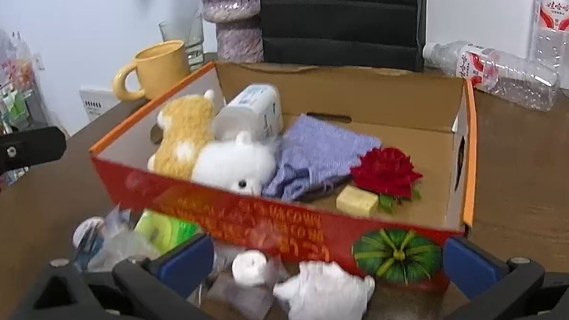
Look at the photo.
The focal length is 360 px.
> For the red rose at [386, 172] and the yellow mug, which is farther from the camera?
The yellow mug
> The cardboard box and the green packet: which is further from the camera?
The cardboard box
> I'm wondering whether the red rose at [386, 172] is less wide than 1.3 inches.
No
